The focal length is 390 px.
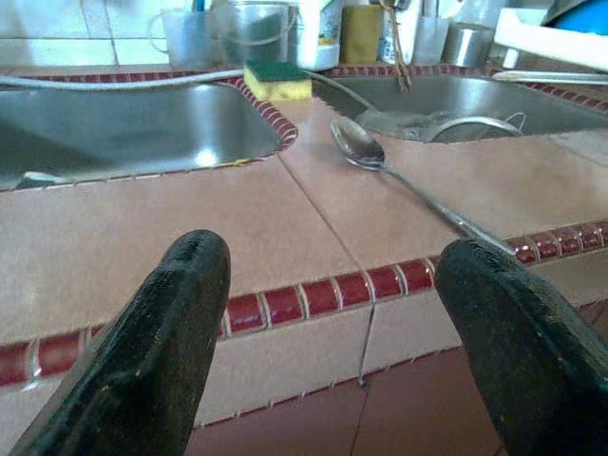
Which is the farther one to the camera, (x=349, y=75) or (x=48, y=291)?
(x=349, y=75)

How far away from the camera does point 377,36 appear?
26.59 inches

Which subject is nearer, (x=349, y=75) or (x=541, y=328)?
(x=541, y=328)

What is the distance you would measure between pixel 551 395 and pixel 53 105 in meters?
0.617

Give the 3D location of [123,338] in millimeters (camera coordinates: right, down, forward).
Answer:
(-29, 18, 61)

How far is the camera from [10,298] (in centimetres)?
17.9

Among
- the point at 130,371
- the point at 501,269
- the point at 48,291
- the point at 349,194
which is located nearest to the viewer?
the point at 130,371

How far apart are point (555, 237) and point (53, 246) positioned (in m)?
0.301

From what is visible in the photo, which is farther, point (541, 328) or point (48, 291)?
point (48, 291)

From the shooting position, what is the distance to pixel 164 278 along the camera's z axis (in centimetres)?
7.7

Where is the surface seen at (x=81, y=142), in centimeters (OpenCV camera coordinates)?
(-32.2, -12.0, 54.7)

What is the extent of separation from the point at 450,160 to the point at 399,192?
0.282 ft

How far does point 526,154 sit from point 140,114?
0.495 m

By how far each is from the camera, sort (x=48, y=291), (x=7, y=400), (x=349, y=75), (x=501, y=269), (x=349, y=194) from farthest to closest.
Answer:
(x=349, y=75) → (x=349, y=194) → (x=48, y=291) → (x=7, y=400) → (x=501, y=269)

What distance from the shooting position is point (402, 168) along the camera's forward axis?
1.039ft

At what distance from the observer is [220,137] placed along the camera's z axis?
0.583 metres

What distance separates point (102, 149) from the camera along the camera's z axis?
56.2 centimetres

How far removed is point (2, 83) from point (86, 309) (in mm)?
468

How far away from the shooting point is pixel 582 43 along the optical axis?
1.839ft

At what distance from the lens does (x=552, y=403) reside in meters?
0.061

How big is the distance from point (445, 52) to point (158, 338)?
803 millimetres

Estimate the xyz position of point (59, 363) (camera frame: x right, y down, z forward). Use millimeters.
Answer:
(-101, 56, 157)

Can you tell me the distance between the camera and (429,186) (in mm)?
293
